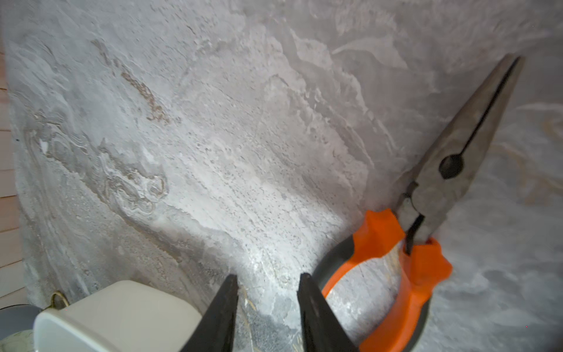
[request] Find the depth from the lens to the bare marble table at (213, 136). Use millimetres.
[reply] 152 mm
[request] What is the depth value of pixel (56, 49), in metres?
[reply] 0.221 m
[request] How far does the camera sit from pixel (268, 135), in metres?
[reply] 0.134 m
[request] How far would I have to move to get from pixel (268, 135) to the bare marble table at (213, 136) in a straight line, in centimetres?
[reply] 4.6 cm
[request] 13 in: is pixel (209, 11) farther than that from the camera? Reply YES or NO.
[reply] NO
